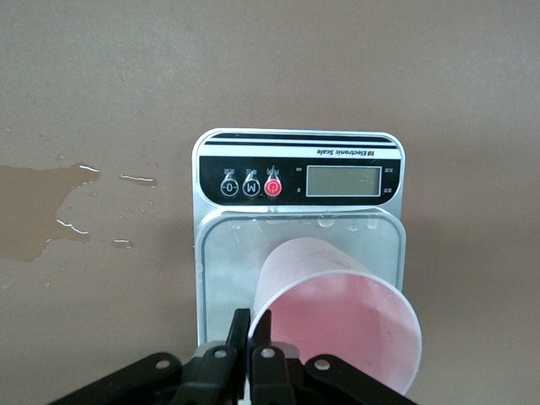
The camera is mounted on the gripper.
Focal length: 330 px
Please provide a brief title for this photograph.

Gripper at Work on a Tabletop

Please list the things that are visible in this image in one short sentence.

A black gripper, a cup, an electronic scale and a puddle of liquid on a brown surface are visible.

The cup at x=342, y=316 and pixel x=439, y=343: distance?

0.130 metres

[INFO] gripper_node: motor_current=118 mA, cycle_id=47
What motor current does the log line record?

118 mA

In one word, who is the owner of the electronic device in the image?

Unknown

